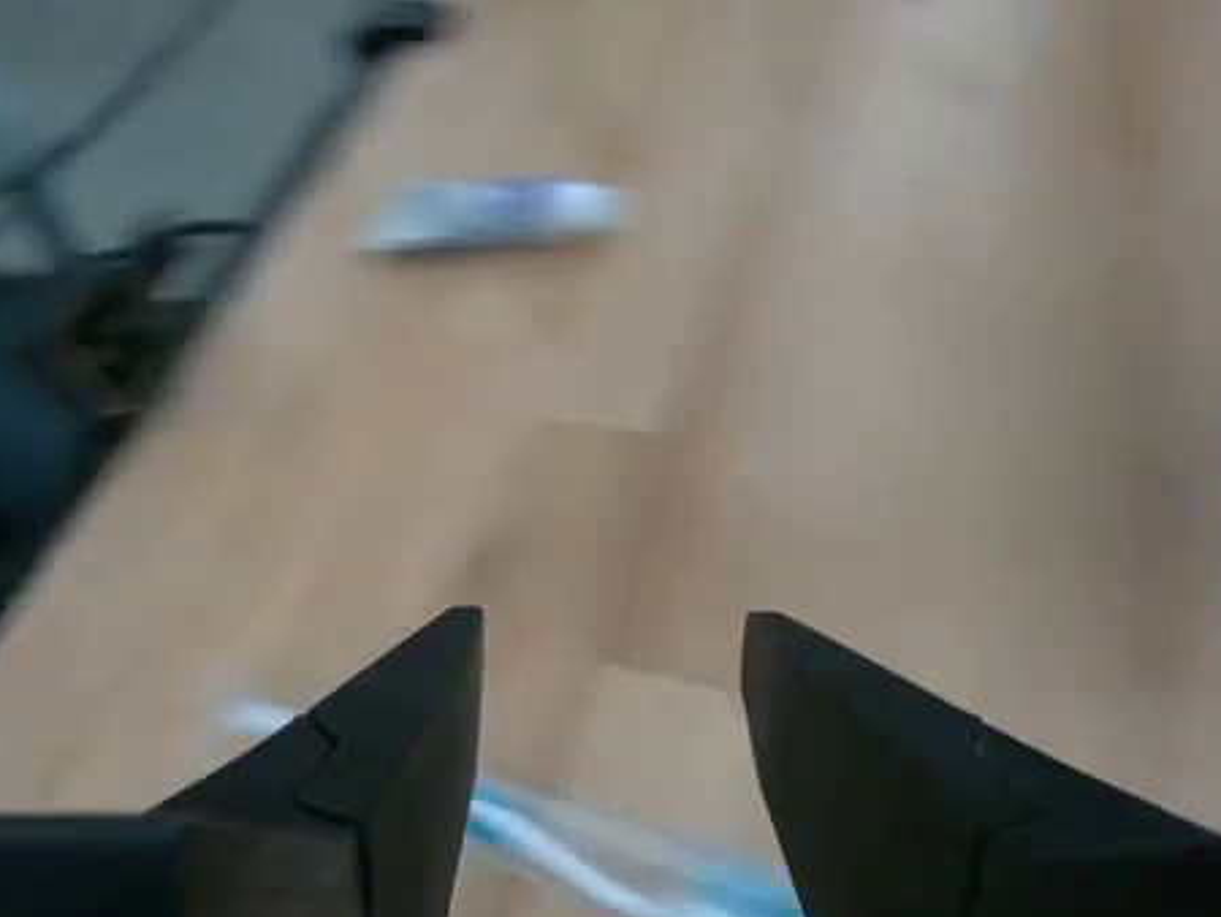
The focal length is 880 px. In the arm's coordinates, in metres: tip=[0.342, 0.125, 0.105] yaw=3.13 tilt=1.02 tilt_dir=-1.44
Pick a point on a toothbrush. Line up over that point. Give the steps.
Toothbrush: at (595, 864)
Spot straight below the gripper: (706, 872)
Error right in the image ≈ -0.025 m
Error up in the image ≈ 0.004 m
Image right, in the arm's axes = (cos(yaw), sin(yaw)) = (cos(3.13), sin(3.13)) = (-1.000, 0.012)
Image up, in the arm's axes = (-sin(yaw), cos(yaw)) = (-0.012, -1.000)
Move = error right * image right + error up * image up = -0.025 * (-1.000, 0.012) + 0.004 * (-0.012, -1.000) = (0.025, -0.004) m
Target = tip + move = (0.342, 0.125) + (0.025, -0.004) = (0.367, 0.121) m
Length of the move = sqrt(0.025^2 + (-0.004)^2) = 0.025 m
Lined up to begin with (within 0.02 m)? 0.025 >= 0.02, so no
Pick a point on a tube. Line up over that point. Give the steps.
Tube: at (495, 215)
Spot straight below the gripper: (706, 872)
Error right in the image ≈ -0.053 m
Error up in the image ≈ 0.232 m
Image right, in the arm's axes = (cos(yaw), sin(yaw)) = (cos(3.13), sin(3.13)) = (-1.000, 0.012)
Image up, in the arm's axes = (-sin(yaw), cos(yaw)) = (-0.012, -1.000)
Move = error right * image right + error up * image up = -0.053 * (-1.000, 0.012) + 0.232 * (-0.012, -1.000) = (0.050, -0.233) m
Target = tip + move = (0.342, 0.125) + (0.050, -0.233) = (0.392, -0.108) m
Length of the move = sqrt(0.050^2 + (-0.233)^2) = 0.238 m
Lined up to begin with (within 0.02 m)? 0.238 >= 0.02, so no
